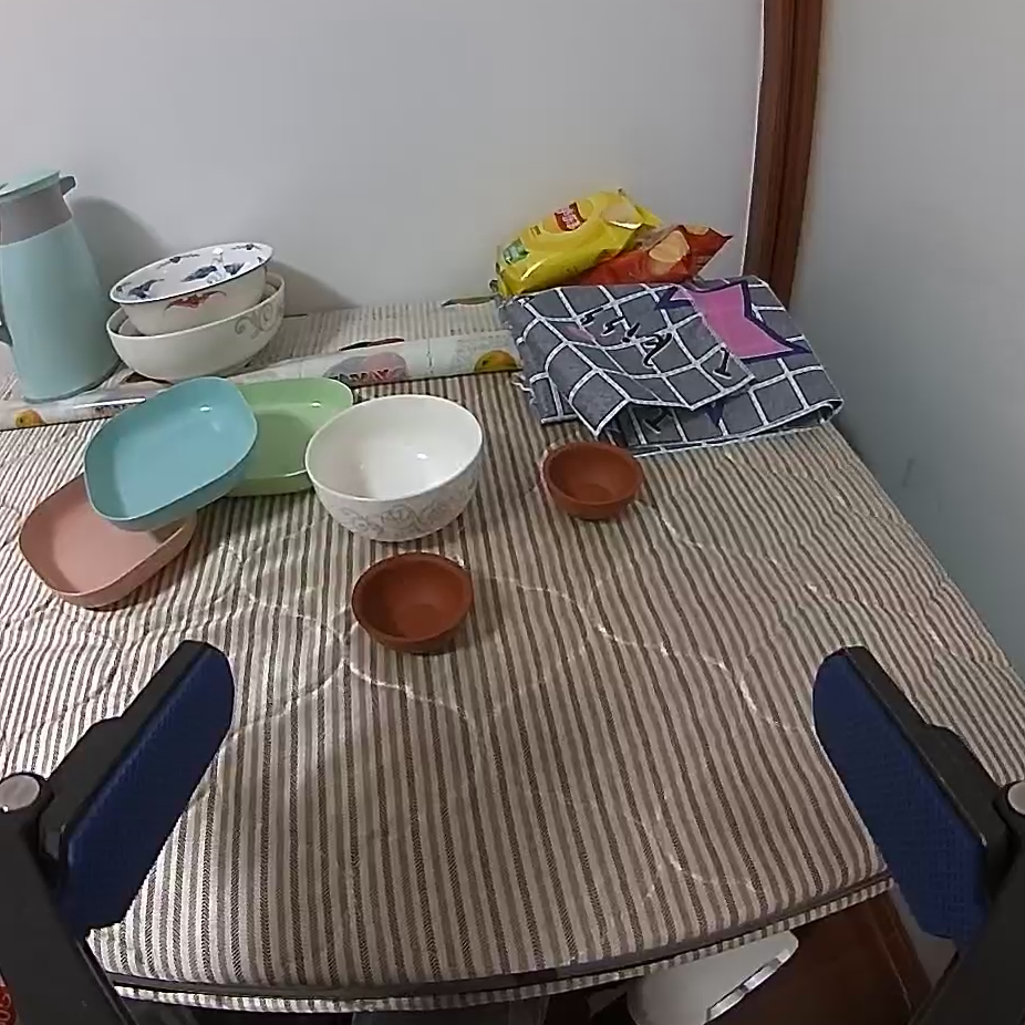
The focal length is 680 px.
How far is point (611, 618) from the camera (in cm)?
41.2
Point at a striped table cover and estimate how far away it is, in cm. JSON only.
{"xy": [593, 793], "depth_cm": 31.9}
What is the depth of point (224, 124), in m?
0.624
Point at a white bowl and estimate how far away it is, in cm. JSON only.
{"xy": [396, 463], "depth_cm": 50.5}
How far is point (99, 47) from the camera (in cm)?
52.9
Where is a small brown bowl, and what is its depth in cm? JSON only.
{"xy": [414, 598], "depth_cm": 41.3}
